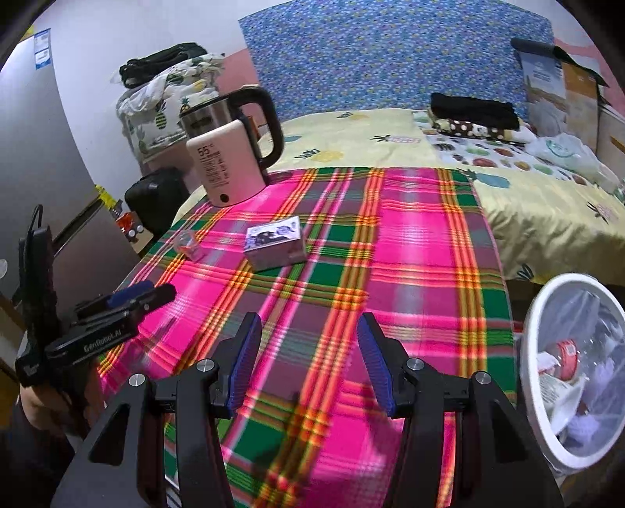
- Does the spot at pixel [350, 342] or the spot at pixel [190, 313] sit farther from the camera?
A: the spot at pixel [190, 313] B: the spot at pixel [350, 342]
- A
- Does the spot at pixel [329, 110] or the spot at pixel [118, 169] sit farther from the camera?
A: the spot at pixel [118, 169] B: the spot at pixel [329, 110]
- B
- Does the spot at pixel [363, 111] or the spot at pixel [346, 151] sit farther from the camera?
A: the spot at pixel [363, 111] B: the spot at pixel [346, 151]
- A
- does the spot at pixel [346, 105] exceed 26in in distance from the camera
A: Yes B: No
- A
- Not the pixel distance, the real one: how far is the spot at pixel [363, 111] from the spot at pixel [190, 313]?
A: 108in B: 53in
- B
